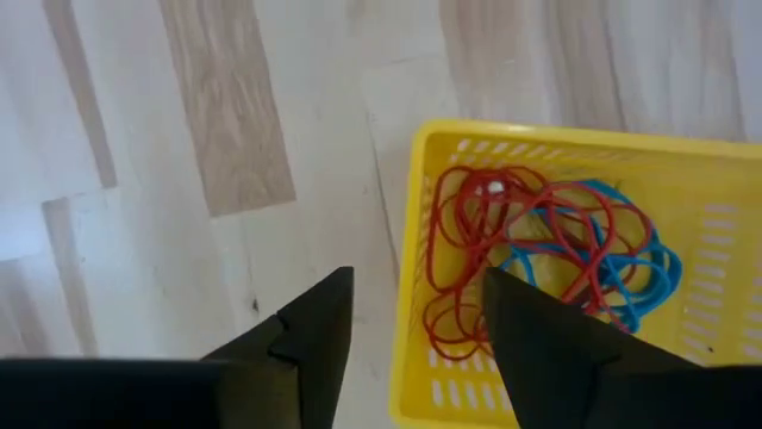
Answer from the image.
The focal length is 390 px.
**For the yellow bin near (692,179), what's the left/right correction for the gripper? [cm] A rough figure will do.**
right 13

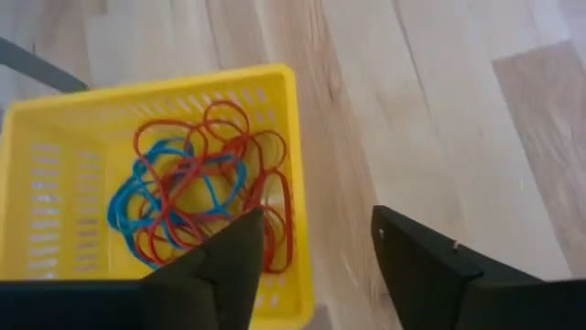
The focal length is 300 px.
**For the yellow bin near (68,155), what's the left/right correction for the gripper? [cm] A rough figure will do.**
left 15

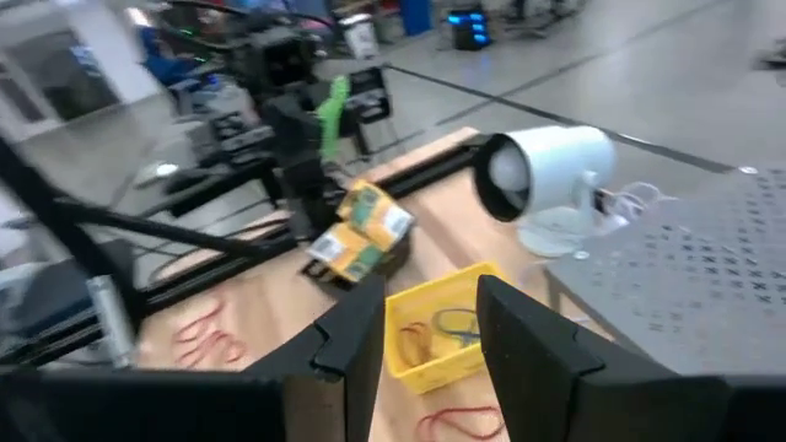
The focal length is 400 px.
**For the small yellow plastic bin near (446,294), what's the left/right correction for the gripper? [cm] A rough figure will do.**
right 5

